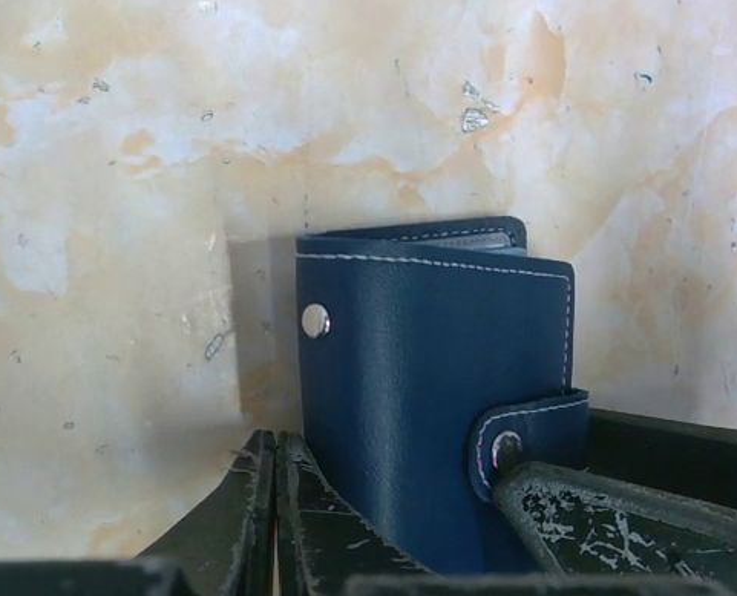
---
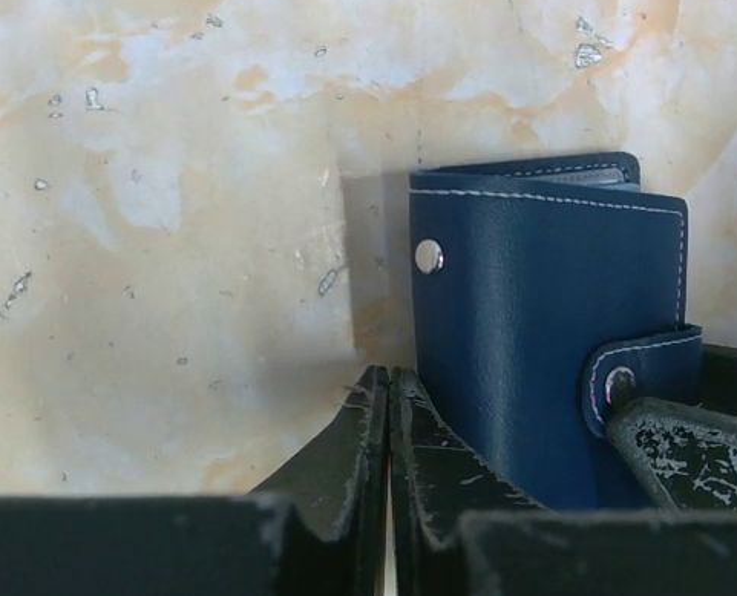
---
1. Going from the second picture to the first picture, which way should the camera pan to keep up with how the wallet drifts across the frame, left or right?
left
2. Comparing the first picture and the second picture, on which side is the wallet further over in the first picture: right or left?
left
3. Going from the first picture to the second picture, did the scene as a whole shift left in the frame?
no
